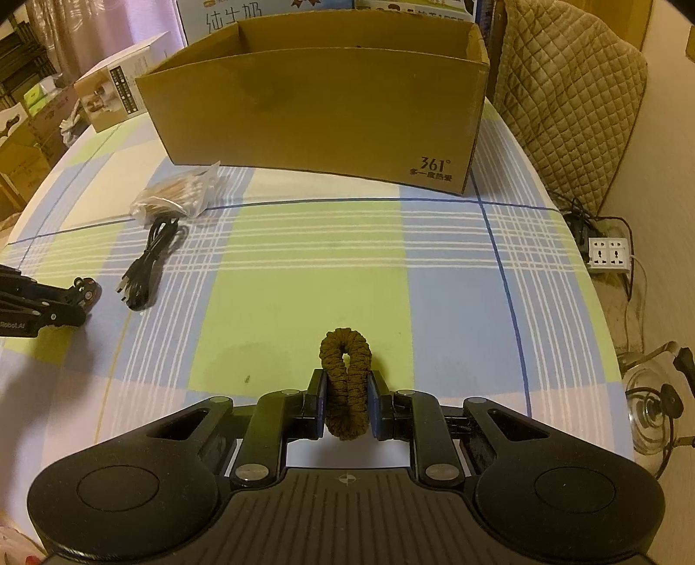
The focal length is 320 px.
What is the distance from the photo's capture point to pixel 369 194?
283 millimetres

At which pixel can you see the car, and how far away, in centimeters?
(90, 290), 23.9 centimeters

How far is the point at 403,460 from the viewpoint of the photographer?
16.8 cm

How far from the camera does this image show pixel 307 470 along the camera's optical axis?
5.9 centimetres

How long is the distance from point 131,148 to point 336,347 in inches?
18.94

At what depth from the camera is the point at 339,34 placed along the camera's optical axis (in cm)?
32.5

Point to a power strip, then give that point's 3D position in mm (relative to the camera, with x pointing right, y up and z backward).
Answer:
(608, 254), at (573, 101, -539)

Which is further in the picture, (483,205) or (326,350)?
(483,205)

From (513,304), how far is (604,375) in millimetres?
93

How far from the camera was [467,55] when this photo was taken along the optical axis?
0.982ft

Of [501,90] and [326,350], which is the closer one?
[326,350]

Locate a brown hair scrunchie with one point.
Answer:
[346,370]

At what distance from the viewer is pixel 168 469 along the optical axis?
2.06 inches

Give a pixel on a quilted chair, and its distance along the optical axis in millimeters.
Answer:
(564, 95), 465 millimeters

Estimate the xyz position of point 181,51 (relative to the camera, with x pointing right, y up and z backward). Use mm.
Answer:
(-198, 297, -264)

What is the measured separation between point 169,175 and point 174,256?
143mm

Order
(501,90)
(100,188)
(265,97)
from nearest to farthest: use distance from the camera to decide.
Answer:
(265,97) → (100,188) → (501,90)

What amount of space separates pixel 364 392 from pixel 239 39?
50.1 cm

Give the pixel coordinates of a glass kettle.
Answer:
[655, 404]

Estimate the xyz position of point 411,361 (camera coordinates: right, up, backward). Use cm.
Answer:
(4.0, -3.8, -20.0)

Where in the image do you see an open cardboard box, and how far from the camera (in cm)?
[321,108], 23.5 cm

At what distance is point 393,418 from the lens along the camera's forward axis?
9.4 centimetres

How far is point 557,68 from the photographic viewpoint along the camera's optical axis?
1.345ft
